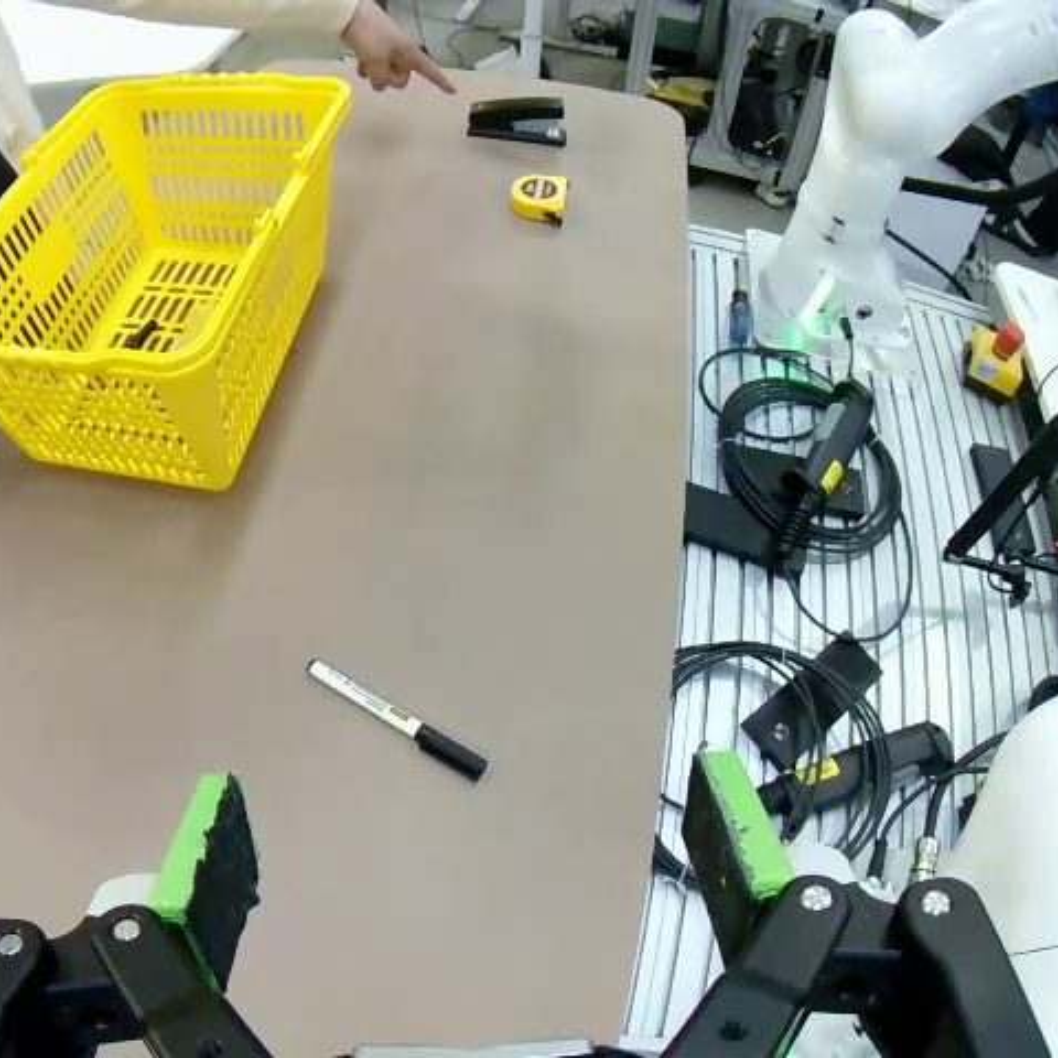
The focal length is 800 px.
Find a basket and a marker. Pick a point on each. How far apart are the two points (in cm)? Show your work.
Basket: at (117, 309), depth ≈ 70.5 cm
Marker: at (435, 743), depth ≈ 50.3 cm
Difference across the image ≈ 46.7 cm
Depth difference = 70.5 - 50.3 = 20.2 cm
Straight-line distance = √(difference across the image² + depth difference²) = √(46.7² + 20.2²) = 50.9 cm
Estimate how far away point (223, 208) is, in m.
0.71
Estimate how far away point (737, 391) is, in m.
0.86
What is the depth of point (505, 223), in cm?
78.9
